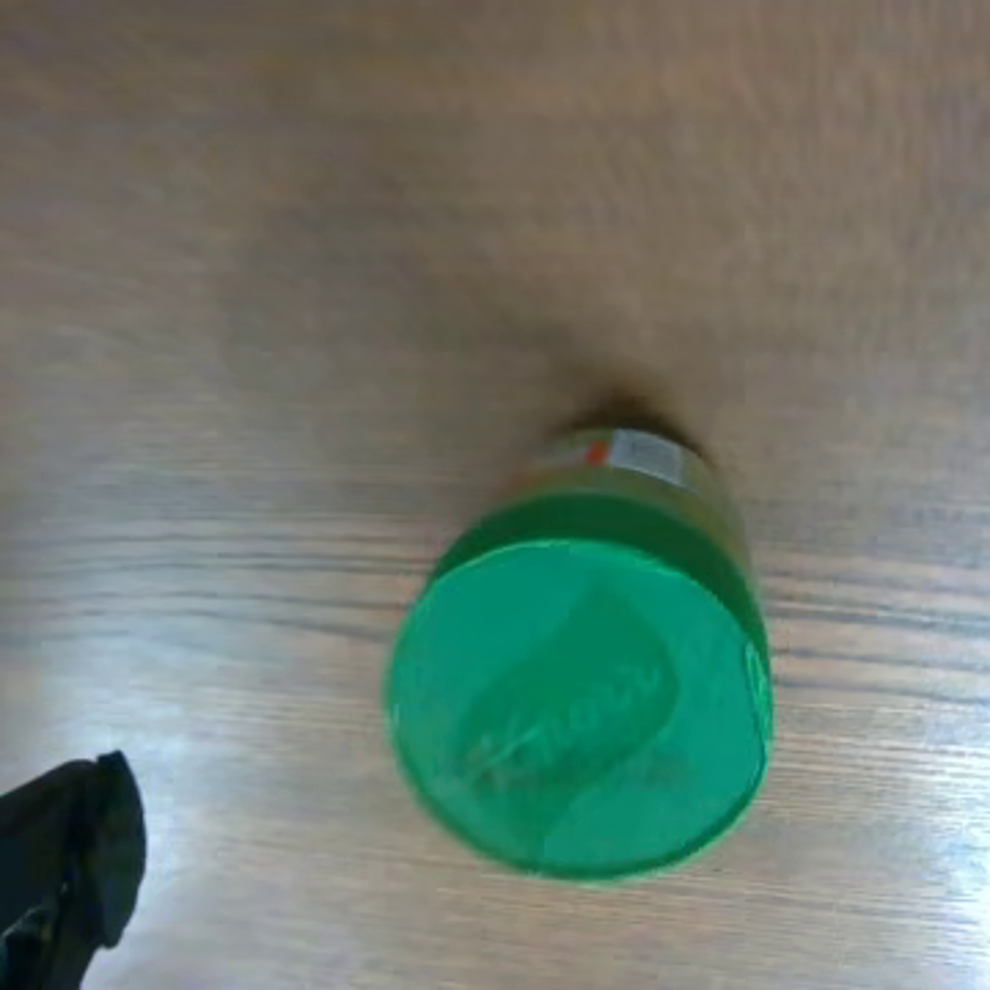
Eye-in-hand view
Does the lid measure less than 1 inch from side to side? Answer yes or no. no
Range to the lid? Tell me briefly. About 5.8 inches.
